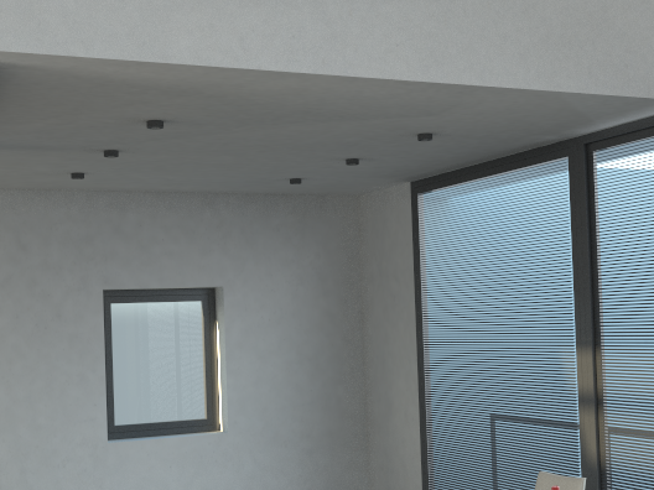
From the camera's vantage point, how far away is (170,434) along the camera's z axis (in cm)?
825

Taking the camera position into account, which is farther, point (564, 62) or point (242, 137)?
point (242, 137)

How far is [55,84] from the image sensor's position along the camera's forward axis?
14.8 ft

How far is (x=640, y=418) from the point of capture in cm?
570

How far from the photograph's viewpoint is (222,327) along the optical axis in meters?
8.33

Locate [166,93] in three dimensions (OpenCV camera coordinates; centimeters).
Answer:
(-68, -64, 472)

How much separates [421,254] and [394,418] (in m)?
1.32

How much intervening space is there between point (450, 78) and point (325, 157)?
6.83 ft

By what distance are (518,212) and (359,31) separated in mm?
2535

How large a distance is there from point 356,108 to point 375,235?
11.1ft

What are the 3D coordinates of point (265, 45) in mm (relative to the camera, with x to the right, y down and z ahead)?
(-238, -781, 4354)

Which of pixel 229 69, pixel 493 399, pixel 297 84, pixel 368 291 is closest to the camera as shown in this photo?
pixel 229 69

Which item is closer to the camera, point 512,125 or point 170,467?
point 512,125

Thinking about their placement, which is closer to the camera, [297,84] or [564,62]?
[297,84]

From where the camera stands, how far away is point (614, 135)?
5873 millimetres

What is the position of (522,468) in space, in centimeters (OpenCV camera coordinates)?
(120, 138, 666)

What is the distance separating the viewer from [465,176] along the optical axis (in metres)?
7.29

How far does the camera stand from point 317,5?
176 inches

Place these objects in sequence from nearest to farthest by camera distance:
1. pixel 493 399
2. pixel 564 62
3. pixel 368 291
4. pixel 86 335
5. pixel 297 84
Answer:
pixel 297 84 < pixel 564 62 < pixel 493 399 < pixel 86 335 < pixel 368 291

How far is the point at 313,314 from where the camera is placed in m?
8.58

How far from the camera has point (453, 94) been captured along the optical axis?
4.92 metres

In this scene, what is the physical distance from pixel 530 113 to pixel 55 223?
382cm

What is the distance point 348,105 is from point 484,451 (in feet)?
9.71
